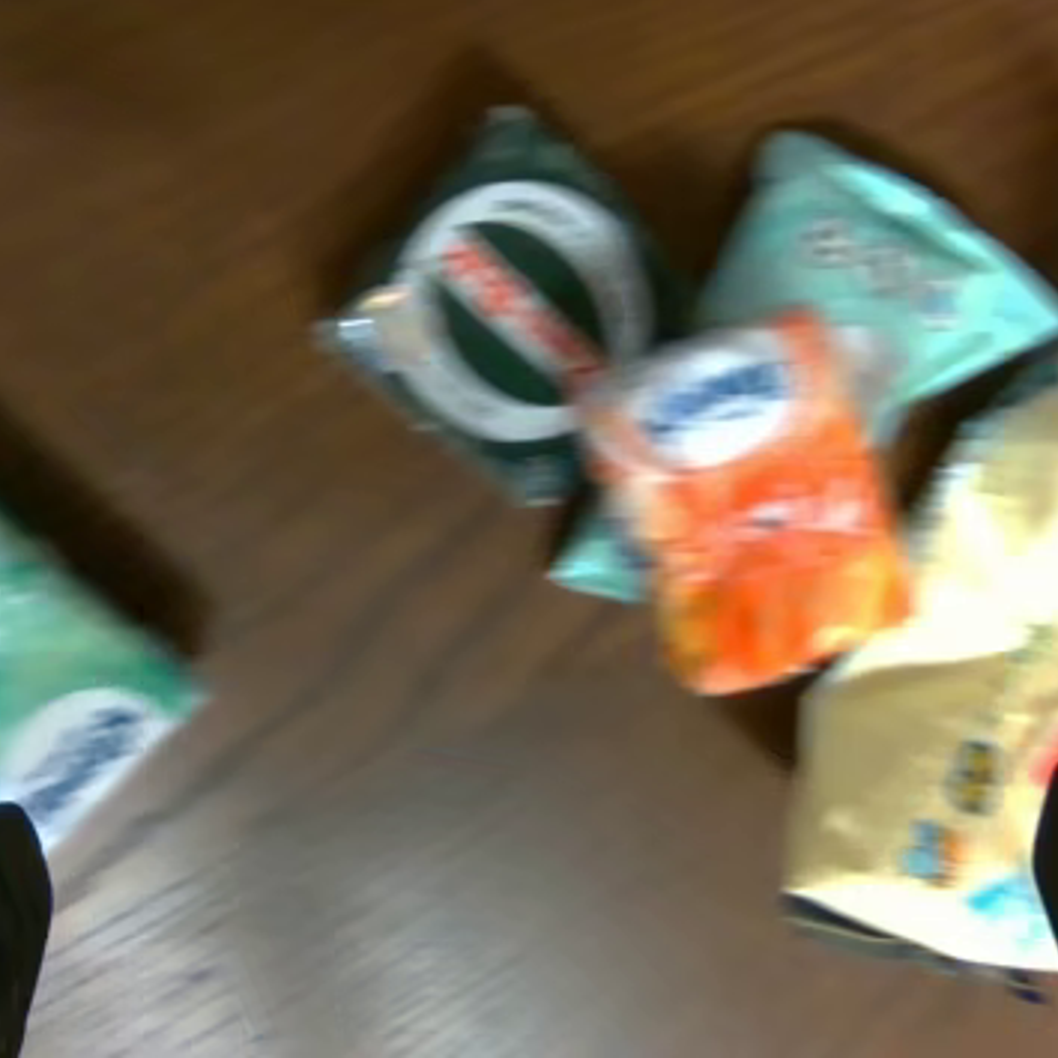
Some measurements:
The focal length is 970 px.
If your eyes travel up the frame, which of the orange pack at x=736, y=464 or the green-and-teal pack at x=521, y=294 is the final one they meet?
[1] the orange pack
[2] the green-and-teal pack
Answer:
[2]
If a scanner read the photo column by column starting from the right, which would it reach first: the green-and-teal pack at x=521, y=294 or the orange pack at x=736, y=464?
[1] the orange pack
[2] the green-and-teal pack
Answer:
[1]
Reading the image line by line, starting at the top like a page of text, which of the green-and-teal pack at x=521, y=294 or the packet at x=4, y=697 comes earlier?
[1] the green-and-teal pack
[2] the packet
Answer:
[1]
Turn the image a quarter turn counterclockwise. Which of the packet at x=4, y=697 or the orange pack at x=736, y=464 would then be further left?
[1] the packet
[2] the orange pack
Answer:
[2]
